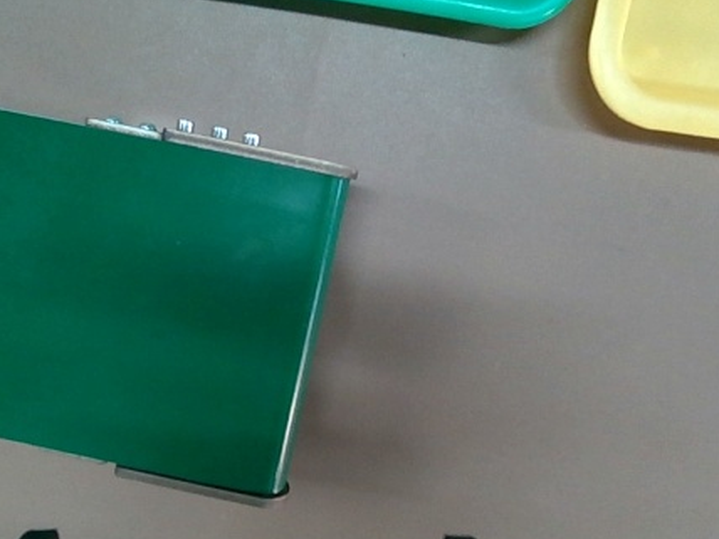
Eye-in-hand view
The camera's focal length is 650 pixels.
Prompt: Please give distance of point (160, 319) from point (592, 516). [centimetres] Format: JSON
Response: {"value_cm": 27.0}

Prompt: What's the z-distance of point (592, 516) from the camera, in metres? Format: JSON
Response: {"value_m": 0.377}

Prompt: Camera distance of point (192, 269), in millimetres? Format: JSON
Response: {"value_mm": 278}

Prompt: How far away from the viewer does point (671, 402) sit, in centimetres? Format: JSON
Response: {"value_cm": 36.6}

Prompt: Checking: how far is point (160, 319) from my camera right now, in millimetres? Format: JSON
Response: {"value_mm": 281}

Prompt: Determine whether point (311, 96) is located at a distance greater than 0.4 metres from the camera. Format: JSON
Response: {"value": false}

